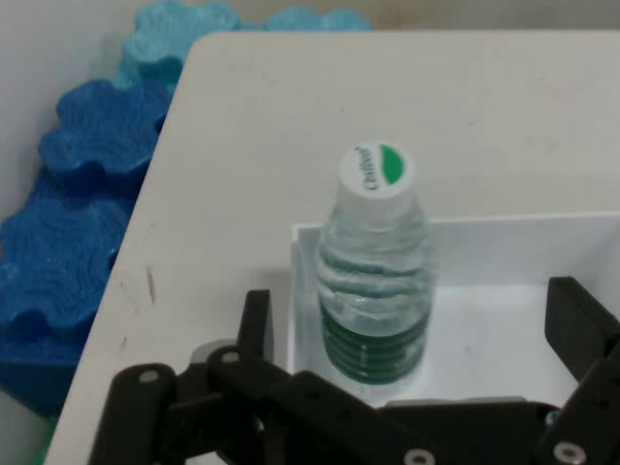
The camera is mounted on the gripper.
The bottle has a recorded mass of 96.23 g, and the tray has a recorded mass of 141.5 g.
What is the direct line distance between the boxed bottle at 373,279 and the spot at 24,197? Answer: about 43.5 centimetres
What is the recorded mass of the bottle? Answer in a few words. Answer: 96.23 g
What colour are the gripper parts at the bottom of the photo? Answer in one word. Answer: Black
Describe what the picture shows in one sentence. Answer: A small clear plastic bottle stands in a white tray on a pale surface, with dark gripper parts in front and wavy blue objects to the left.
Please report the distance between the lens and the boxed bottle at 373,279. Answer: about 30.9 centimetres
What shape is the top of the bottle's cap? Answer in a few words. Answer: Round
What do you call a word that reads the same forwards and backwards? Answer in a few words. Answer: A palindrome
